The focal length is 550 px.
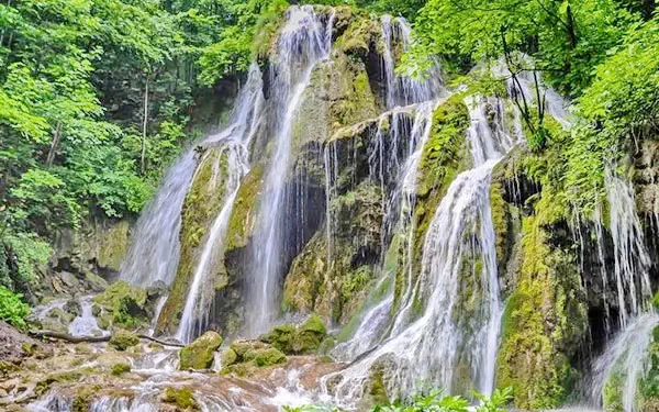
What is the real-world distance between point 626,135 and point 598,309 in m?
2.14

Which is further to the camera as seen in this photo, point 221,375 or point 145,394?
point 221,375

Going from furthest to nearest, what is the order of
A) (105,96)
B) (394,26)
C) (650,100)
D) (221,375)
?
(105,96), (394,26), (221,375), (650,100)

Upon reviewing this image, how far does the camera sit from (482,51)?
7141 mm

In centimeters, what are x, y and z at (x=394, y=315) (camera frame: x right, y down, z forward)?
(104, 174, 868)

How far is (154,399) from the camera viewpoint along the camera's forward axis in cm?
632

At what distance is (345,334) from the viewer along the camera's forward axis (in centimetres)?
994

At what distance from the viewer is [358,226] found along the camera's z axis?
12289mm

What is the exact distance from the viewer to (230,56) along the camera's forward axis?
21656 mm

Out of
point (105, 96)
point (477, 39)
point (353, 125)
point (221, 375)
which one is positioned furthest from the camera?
point (105, 96)

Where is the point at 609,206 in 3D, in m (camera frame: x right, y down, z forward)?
(3.41, 0.00, 6.68)

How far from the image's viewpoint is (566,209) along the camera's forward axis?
6945mm

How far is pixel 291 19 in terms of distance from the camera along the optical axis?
55.8 feet

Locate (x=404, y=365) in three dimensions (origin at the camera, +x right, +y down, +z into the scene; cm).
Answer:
(101, 215, 739)

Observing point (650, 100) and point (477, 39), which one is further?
point (477, 39)

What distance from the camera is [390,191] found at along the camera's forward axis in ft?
40.4

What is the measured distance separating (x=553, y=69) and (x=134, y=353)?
337 inches

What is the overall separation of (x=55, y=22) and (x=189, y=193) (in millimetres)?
6431

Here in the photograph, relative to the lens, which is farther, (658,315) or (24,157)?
(24,157)

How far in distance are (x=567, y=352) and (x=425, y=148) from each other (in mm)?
4768

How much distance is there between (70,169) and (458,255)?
555 inches

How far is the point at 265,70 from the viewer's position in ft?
54.6

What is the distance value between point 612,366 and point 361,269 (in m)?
6.38
